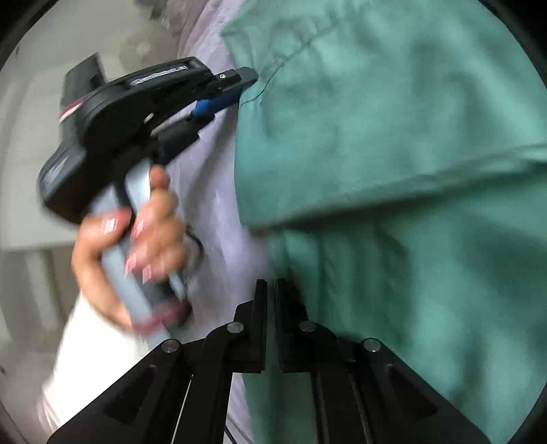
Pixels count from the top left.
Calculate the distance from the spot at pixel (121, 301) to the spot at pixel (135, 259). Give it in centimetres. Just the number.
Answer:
2.8
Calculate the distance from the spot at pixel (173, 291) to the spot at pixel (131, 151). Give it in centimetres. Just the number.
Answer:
8.6
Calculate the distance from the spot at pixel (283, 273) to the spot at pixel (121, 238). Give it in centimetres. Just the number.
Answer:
9.7
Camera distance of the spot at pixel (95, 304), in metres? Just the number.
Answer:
0.085
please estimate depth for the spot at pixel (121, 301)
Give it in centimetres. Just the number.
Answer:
9.4
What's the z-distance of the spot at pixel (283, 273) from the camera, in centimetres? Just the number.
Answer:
12.7
